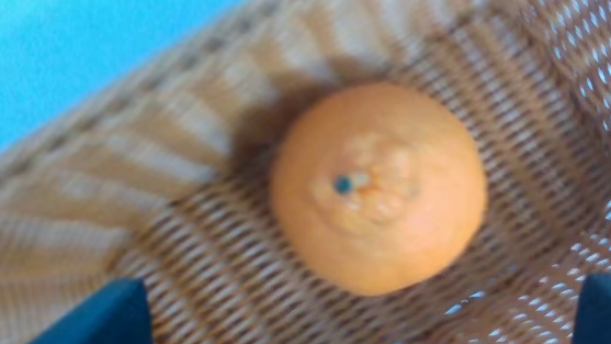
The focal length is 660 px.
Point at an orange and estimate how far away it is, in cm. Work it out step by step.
Pixel: (380, 181)
Edges: (325, 99), (432, 274)
Size in pixels = √((432 - 325)² + (274 - 99)²) = 205 px
Physical size ≈ 8.3 cm
Distance = focal length × physical size / size in pixels = 660 × 8.3 / 205 = 26.7 cm
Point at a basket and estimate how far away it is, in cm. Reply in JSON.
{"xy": [533, 11], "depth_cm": 31.1}
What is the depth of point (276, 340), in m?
0.32
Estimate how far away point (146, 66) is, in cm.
22.0
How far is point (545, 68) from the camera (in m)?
0.33
